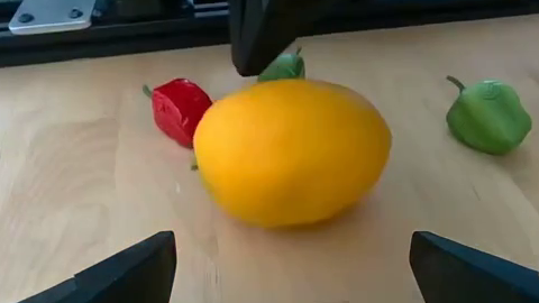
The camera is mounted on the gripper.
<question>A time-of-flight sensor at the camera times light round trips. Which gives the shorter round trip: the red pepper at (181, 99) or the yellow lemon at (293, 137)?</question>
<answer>The yellow lemon</answer>
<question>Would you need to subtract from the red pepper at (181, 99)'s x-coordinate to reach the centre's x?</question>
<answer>No</answer>
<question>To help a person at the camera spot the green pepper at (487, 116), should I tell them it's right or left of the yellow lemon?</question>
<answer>Right</answer>
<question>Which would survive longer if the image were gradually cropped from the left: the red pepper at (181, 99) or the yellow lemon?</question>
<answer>The yellow lemon</answer>
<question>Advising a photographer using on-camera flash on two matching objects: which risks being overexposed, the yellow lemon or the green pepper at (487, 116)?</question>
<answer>The yellow lemon</answer>
